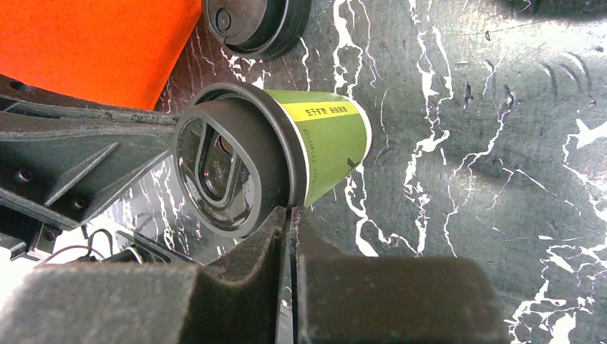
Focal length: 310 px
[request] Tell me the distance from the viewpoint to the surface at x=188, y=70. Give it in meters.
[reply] 0.343 m
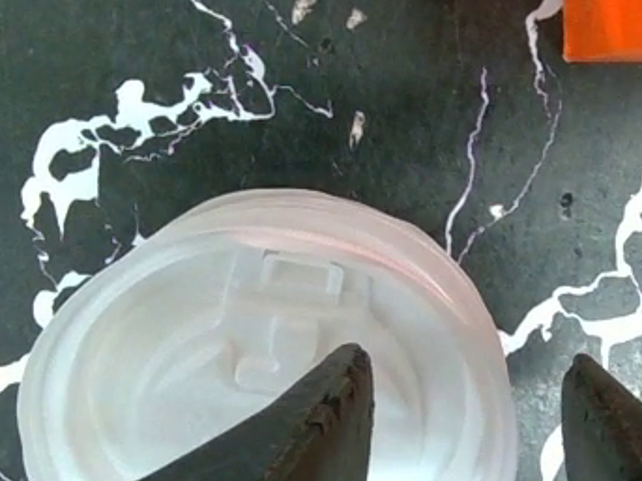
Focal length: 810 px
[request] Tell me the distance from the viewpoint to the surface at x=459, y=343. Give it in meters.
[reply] 0.153 m
